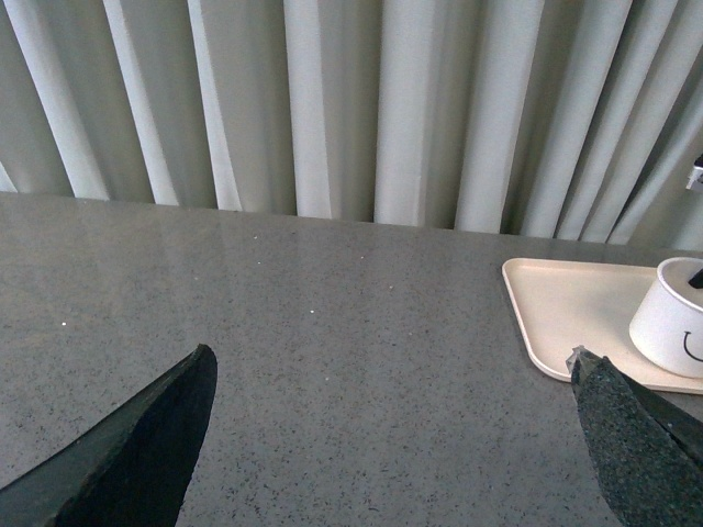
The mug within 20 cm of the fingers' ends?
No
